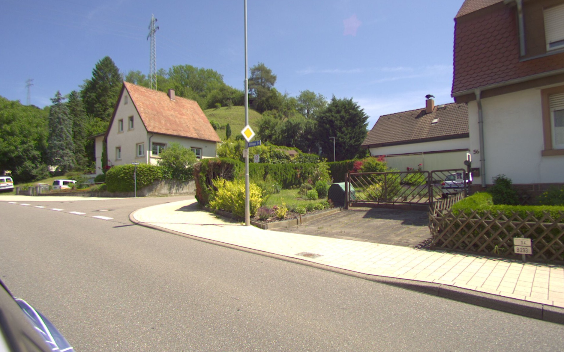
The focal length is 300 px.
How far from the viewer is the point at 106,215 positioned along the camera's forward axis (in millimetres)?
13087

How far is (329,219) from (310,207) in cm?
168

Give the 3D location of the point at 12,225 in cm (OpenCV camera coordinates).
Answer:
(-955, 171, 1055)

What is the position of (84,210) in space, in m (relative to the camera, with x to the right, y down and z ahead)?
(-10.36, 1.76, 15.60)

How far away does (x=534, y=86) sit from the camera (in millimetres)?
8104

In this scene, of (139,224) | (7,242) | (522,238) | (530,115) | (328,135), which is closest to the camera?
(522,238)

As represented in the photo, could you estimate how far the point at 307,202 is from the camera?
13.3 m

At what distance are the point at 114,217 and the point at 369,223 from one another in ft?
33.2

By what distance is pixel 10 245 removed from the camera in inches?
282

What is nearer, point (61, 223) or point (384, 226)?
point (384, 226)

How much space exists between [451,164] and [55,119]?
174ft

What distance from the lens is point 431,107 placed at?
29.4 m

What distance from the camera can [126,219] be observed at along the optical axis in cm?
1167

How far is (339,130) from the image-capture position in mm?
41482

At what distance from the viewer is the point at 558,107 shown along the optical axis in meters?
8.09

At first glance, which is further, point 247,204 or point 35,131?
point 35,131

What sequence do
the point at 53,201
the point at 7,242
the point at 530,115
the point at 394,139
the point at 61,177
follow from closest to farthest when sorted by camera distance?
the point at 7,242 < the point at 530,115 < the point at 53,201 < the point at 394,139 < the point at 61,177

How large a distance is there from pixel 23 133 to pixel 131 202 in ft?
122

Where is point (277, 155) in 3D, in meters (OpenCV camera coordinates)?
(-0.53, -2.42, 35.74)

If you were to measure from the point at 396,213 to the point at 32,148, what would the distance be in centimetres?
5276

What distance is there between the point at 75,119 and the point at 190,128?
29.5 metres

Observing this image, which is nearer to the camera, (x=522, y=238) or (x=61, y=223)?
(x=522, y=238)

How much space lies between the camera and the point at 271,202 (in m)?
13.4
